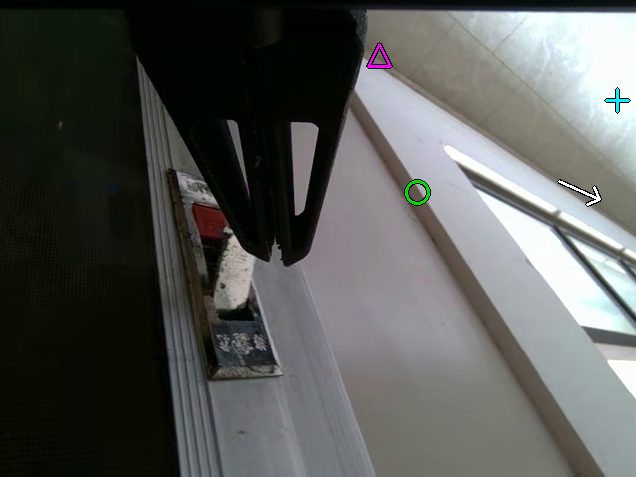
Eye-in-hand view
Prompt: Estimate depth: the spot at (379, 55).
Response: 1.76 m.

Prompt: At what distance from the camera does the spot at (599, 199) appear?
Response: 3.28 m.

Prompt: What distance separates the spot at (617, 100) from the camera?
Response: 2.50 m.

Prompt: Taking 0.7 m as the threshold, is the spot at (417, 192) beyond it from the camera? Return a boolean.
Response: True

